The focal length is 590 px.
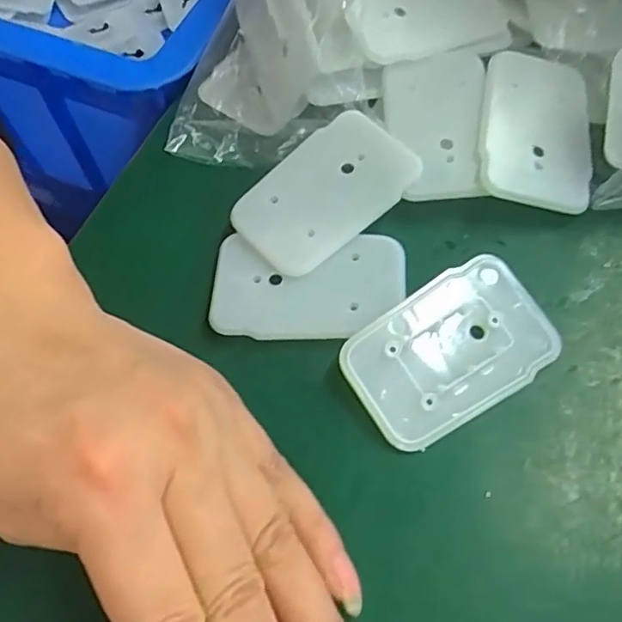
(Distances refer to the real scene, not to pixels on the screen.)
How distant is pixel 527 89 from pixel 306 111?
87mm

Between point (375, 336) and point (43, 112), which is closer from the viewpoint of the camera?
point (375, 336)

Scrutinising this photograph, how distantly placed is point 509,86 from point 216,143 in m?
0.12

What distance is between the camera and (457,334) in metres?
0.20

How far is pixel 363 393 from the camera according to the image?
193 millimetres

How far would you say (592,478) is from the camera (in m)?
0.18

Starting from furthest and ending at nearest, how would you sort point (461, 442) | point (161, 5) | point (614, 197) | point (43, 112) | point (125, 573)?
point (161, 5) → point (43, 112) → point (614, 197) → point (461, 442) → point (125, 573)

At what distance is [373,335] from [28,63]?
0.22 meters

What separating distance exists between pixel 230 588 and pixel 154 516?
0.03 meters

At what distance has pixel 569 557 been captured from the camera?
0.17 meters

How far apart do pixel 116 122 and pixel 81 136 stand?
0.04m

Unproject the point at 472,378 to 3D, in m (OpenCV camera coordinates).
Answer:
(0.053, 0.022, 0.195)

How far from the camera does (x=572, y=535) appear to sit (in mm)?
174

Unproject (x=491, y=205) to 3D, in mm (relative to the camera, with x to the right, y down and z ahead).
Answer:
(67, -39, 219)

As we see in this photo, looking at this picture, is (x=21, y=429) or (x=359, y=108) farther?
(x=359, y=108)

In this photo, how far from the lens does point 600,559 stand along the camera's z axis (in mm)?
170

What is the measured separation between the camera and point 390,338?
194 millimetres

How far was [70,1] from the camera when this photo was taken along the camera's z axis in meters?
0.47

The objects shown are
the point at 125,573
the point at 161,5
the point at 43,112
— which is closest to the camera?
the point at 125,573

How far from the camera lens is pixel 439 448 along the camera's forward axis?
0.611 ft

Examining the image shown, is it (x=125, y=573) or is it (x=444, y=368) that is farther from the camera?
(x=444, y=368)

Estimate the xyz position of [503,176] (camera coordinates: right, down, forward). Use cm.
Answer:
(6.9, -4.9, 21.3)

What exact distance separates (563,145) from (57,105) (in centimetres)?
24.6
